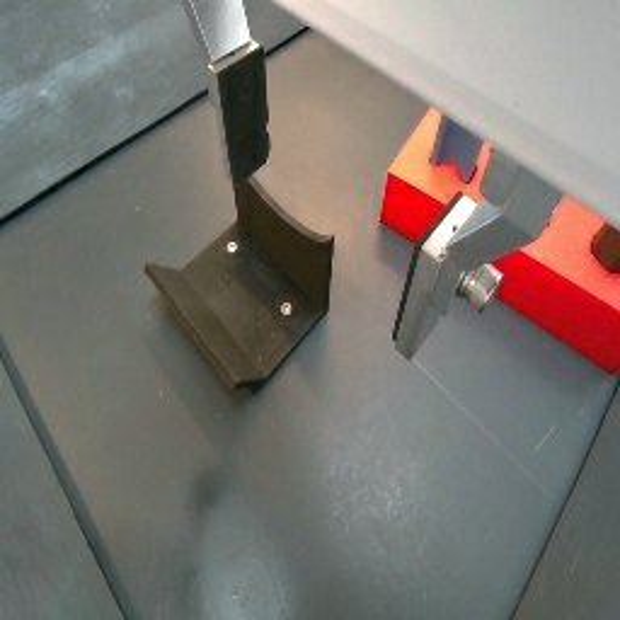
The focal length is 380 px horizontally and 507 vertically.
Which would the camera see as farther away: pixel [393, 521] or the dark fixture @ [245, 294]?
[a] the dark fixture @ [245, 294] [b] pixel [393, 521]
[a] the dark fixture @ [245, 294]
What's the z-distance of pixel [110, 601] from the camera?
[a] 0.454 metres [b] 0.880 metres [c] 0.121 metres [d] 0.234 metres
[d] 0.234 metres
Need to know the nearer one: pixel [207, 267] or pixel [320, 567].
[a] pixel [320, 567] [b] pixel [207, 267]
[a] pixel [320, 567]
